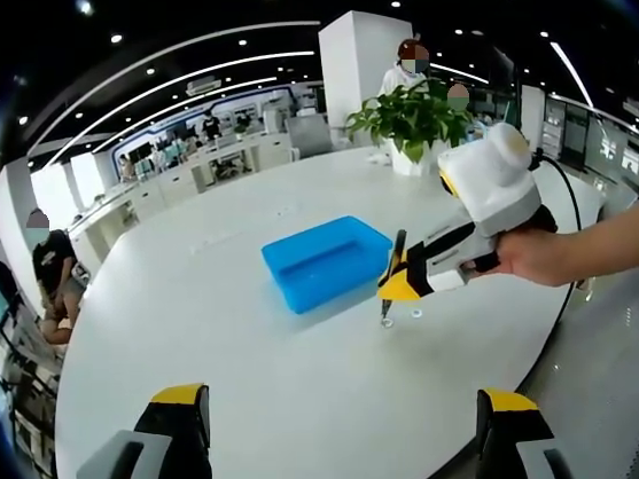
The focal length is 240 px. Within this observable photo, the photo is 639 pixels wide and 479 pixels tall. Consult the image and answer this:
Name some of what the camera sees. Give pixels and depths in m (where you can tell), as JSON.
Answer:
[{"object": "tweezers", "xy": [397, 250]}, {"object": "potted plant", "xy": [411, 117], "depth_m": 0.563}]

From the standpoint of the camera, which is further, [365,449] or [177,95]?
[177,95]

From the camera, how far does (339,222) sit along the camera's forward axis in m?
0.419

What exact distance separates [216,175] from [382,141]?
410.3 centimetres

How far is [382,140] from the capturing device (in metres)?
0.767

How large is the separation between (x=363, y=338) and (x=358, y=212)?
34.1cm

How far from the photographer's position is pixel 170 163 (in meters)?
4.247

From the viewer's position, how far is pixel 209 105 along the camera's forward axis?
4352mm

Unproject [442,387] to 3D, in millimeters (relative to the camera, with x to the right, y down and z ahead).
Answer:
(124, 150, 188)

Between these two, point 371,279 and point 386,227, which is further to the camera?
point 386,227

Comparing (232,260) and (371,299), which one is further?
(232,260)

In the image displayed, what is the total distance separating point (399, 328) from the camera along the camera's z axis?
0.266m

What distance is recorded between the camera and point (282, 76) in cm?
461.4

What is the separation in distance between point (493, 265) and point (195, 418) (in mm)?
230

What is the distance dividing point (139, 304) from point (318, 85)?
600.3cm

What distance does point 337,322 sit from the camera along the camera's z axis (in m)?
0.292

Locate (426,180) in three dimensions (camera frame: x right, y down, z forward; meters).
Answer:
(0.333, -0.197, 0.700)

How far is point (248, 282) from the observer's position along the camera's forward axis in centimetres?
39.3
